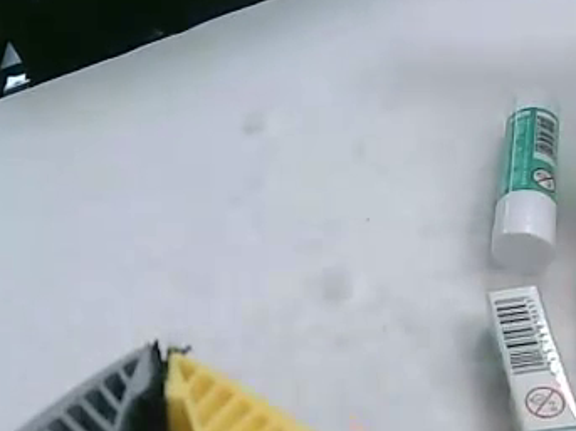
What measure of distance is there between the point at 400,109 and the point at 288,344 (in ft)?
0.466

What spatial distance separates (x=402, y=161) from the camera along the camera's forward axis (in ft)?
1.081

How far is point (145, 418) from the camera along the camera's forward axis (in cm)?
11.7

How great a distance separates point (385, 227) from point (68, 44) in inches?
15.14

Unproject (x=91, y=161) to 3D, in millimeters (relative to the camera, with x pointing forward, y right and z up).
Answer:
(387, -102, 28)

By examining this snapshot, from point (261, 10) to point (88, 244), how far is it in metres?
0.206

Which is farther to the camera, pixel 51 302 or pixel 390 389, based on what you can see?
pixel 51 302

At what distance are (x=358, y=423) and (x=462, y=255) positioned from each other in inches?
3.09

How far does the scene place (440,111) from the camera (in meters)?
0.351

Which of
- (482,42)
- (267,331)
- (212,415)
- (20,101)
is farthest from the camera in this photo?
(20,101)

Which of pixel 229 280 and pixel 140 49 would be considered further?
pixel 140 49

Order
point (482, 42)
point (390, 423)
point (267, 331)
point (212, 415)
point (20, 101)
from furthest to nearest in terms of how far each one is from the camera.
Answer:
point (20, 101), point (482, 42), point (267, 331), point (390, 423), point (212, 415)

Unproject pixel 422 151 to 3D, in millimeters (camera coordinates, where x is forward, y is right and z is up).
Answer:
(333, 57, 27)

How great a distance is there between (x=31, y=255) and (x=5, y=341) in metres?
0.051

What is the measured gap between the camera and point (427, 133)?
341 millimetres

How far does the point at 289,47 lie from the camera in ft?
1.402

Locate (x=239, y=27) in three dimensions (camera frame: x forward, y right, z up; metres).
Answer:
(0.462, -0.030, 0.114)

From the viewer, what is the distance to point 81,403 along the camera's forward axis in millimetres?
114

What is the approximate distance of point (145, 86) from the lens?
434 millimetres

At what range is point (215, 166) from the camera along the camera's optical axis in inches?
14.12

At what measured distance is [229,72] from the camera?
42.3 centimetres

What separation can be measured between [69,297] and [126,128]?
124 mm
